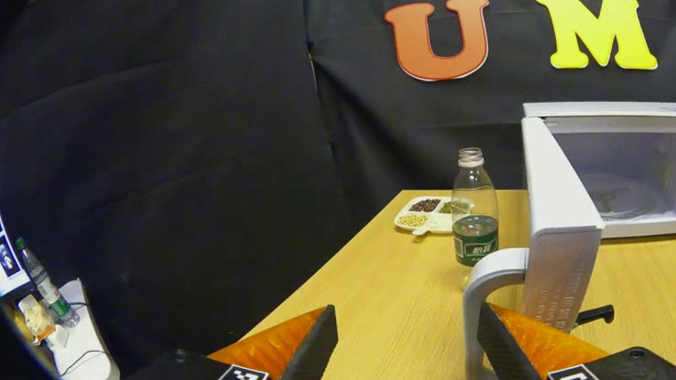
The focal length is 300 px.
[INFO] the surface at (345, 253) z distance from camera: 51.1 centimetres.
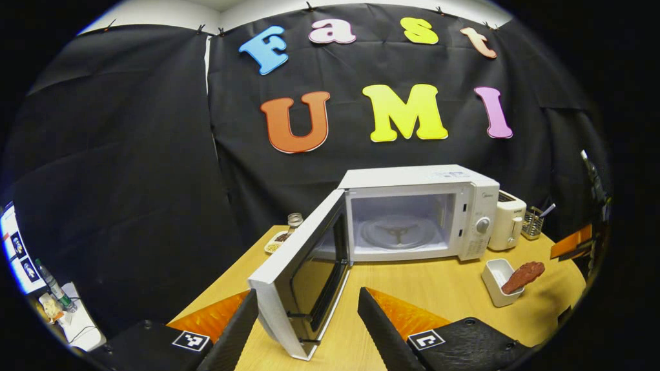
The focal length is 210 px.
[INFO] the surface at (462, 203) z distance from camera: 41.4 centimetres.
